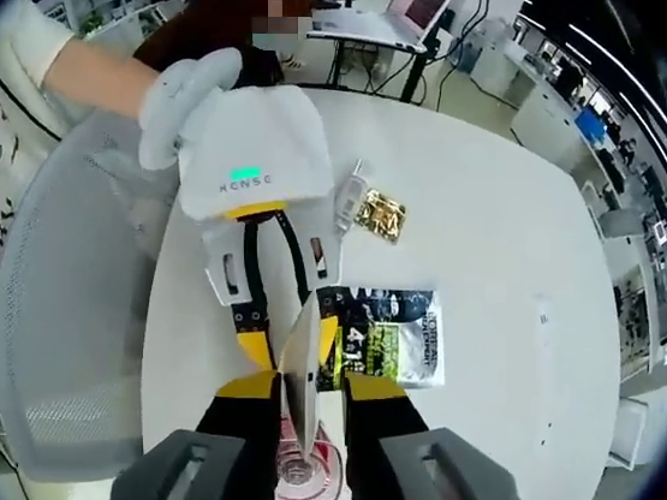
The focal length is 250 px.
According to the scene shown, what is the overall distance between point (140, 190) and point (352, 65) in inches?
83.89

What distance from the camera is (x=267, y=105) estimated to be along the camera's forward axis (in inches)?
3.27

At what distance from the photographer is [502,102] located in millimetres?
2469

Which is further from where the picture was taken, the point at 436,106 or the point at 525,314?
the point at 436,106

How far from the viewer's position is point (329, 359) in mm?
248

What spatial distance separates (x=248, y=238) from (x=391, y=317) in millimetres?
192

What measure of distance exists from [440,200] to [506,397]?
32.0 cm

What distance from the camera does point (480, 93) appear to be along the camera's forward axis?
7.812ft

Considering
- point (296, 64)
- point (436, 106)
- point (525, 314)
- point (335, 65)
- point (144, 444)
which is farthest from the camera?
point (436, 106)

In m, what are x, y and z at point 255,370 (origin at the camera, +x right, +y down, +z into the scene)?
(-0.079, 0.124, 0.232)

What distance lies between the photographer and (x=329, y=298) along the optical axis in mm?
175

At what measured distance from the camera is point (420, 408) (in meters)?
0.240

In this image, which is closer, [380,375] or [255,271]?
[255,271]

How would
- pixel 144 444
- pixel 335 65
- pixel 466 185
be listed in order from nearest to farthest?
pixel 144 444, pixel 466 185, pixel 335 65

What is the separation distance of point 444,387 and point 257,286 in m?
0.250

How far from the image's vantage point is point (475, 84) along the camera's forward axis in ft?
8.171

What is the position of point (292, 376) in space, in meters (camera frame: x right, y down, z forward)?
(-0.015, 0.048, 0.087)

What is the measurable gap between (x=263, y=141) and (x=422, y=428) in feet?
0.363

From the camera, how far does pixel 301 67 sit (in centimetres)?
144.5

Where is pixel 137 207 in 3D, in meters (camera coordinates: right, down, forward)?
(-0.260, -0.062, 0.264)

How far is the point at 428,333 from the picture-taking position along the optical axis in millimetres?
278

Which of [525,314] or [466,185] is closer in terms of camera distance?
[525,314]

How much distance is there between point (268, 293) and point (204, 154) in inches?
8.29
